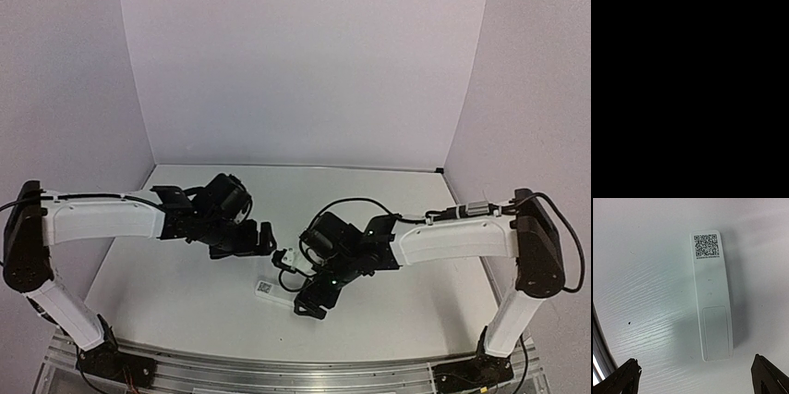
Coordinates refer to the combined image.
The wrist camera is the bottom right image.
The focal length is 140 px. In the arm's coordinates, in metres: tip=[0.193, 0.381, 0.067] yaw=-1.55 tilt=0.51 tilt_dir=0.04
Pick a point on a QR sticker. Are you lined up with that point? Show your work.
QR sticker: pixel (707, 246)
Where the gripper would land: (696, 342)
Offset right in the picture ≈ 0.014 m
Offset up in the picture ≈ 0.109 m
Picture right, in the arm's axes = (cos(yaw), sin(yaw)) = (cos(-1.55), sin(-1.55)) = (0.021, -1.000)
Picture up, in the arm's axes = (-sin(yaw), cos(yaw)) = (1.000, 0.021)
Move = offset right × picture right + offset up × picture up = 0.014 × (0.021, -1.000) + 0.109 × (1.000, 0.021) = (0.109, -0.012) m
Goal = tip + move = (0.193, 0.381) + (0.109, -0.012) = (0.302, 0.369) m
Length of the move = √(0.109² + (-0.012)²) = 0.110 m
Lined up (within 0.02 m)? 0.110 ≥ 0.02, so no
